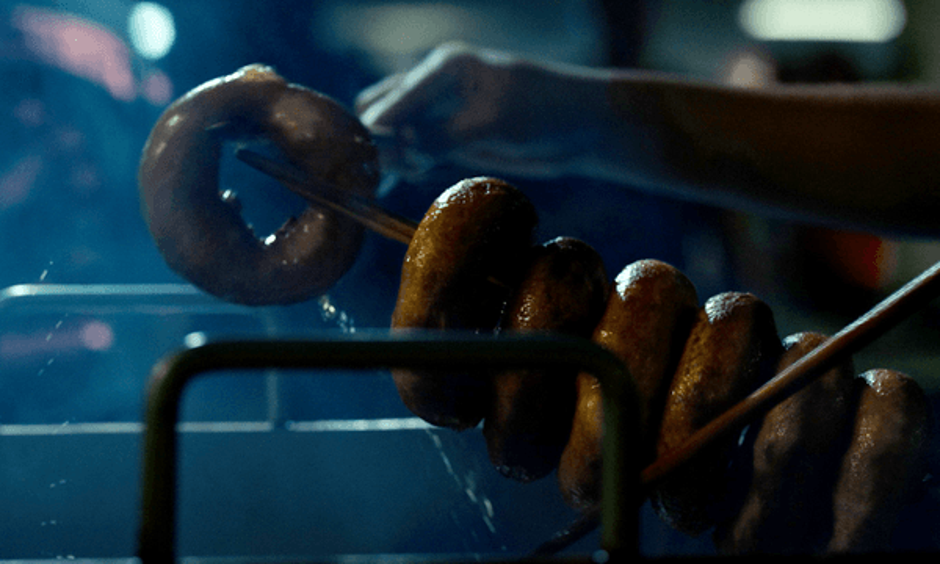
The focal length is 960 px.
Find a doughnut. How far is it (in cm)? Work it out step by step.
Location: (461, 287)
Opposite edges: (430, 422), (486, 177)
Size in pixels = √((486 − 430)² + (422 − 177)²) = 251 px
True size ≈ 10.0 cm
Depth = focal length × true size / size in pixels = 960 × 10.0 / 251 = 38.2 cm
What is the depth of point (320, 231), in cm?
46.8
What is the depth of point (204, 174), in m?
0.456
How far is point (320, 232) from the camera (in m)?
0.468
